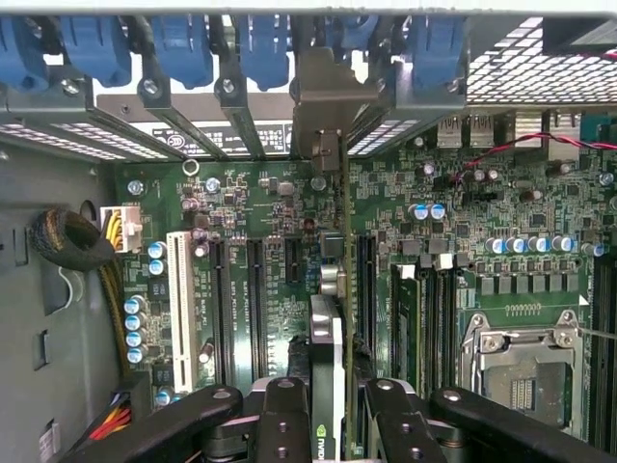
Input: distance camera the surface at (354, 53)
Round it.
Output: approx. 10 cm
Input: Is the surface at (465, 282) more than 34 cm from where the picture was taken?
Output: no
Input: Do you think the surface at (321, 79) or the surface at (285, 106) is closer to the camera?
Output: the surface at (321, 79)
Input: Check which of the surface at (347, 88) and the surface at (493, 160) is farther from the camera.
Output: the surface at (493, 160)
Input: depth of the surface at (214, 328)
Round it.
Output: approx. 21 cm
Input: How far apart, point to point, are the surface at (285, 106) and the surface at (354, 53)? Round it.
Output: approx. 12 cm
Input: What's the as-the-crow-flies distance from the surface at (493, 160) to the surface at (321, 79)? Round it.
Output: approx. 15 cm
